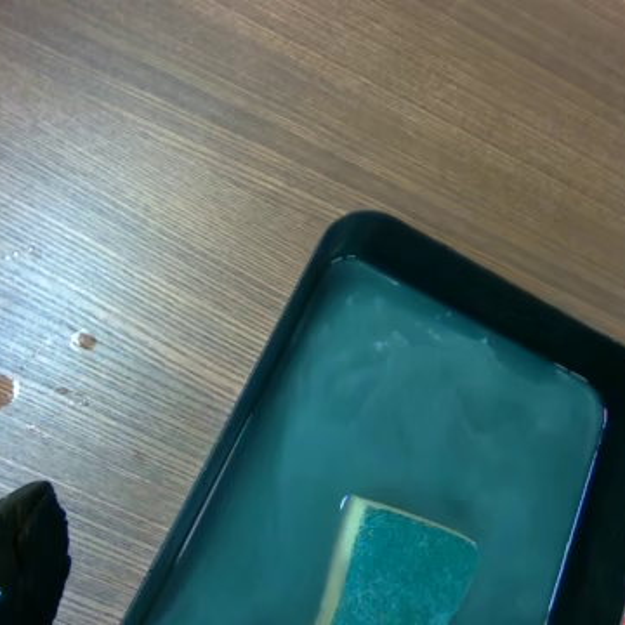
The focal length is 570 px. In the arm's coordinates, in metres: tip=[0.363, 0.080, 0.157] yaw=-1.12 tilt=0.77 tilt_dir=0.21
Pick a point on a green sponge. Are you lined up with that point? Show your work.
Green sponge: at (405, 561)
Spot straight below the gripper: (261, 490)
Error right in the image ≈ 0.058 m
Error up in the image ≈ -0.027 m
Image right, in the arm's axes = (cos(yaw), sin(yaw)) = (cos(-1.12), sin(-1.12)) = (0.436, -0.900)
Image up, in the arm's axes = (-sin(yaw), cos(yaw)) = (0.900, 0.436)
Move = error right * image right + error up * image up = 0.058 * (0.436, -0.900) + (-0.027) * (0.900, 0.436) = (0.001, -0.064) m
New position = tip + move = (0.363, 0.080) + (0.001, -0.064) = (0.364, 0.016) m
Length of the move = sqrt(0.001^2 + (-0.064)^2) = 0.064 m
Lined up (within 0.02 m)? 0.064 >= 0.02, so no
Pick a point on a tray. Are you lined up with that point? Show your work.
Tray: at (370, 240)
Spot straight below the gripper: (261, 490)
Error right in the image ≈ 0.045 m
Error up in the image ≈ 0.115 m
Image right, in the arm's axes = (cos(yaw), sin(yaw)) = (cos(-1.12), sin(-1.12)) = (0.436, -0.900)
Image up, in the arm's axes = (-sin(yaw), cos(yaw)) = (0.900, 0.436)
Move = error right * image right + error up * image up = 0.045 * (0.436, -0.900) + 0.115 * (0.900, 0.436) = (0.123, 0.010) m
New position = tip + move = (0.363, 0.080) + (0.123, 0.010) = (0.486, 0.090) m
Length of the move = sqrt(0.123^2 + 0.010^2) = 0.123 m
Lined up (within 0.02 m)? 0.123 >= 0.02, so no
